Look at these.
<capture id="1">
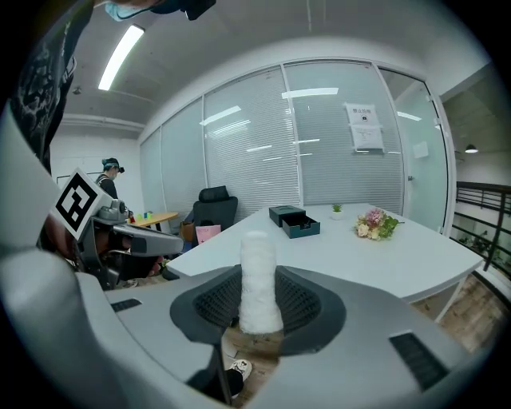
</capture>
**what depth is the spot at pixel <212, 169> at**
Roughly 145.4cm.

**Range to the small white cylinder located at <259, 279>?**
Roughly 9.9cm.

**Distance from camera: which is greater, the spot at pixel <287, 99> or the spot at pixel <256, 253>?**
The spot at pixel <287, 99>.

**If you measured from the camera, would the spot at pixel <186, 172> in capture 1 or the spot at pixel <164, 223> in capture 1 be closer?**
The spot at pixel <186, 172> in capture 1.

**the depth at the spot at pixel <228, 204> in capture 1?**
Roughly 129.4cm.

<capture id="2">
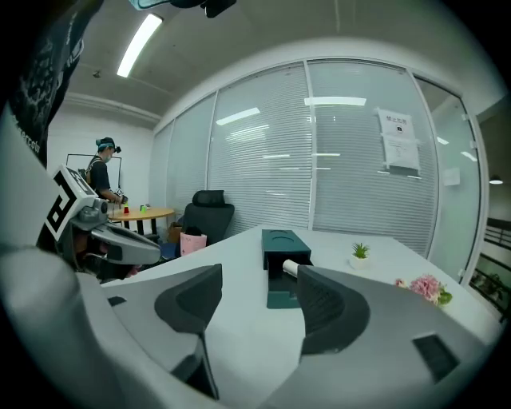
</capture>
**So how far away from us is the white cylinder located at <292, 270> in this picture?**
Roughly 32.0cm.

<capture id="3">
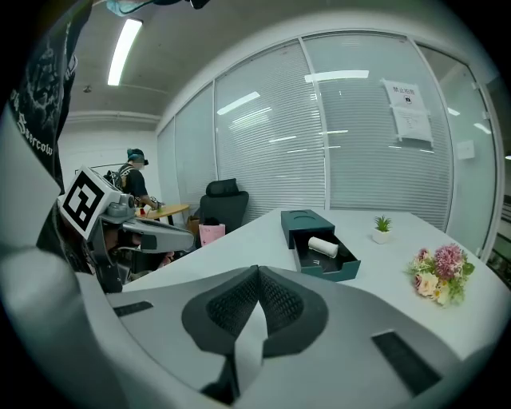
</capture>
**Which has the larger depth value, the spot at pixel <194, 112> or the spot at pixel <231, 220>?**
The spot at pixel <194, 112>.

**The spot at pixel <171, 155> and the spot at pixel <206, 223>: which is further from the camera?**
The spot at pixel <171, 155>.

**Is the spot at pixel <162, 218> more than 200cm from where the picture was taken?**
Yes.

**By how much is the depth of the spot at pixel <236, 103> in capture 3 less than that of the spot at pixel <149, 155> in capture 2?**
122.7cm.

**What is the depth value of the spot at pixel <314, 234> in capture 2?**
Roughly 73.6cm.

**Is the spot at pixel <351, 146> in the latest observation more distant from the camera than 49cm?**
Yes.

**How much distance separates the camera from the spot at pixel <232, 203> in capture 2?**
Roughly 120.1cm.

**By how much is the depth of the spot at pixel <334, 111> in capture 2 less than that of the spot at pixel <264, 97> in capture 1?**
36.2cm.

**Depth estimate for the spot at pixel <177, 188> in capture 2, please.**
Roughly 165.9cm.

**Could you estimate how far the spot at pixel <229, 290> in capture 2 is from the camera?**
Roughly 27.1cm.

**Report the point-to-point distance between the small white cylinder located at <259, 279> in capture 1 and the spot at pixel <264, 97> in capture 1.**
Roughly 163.5cm.

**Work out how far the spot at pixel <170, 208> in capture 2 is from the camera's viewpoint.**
Roughly 179.8cm.

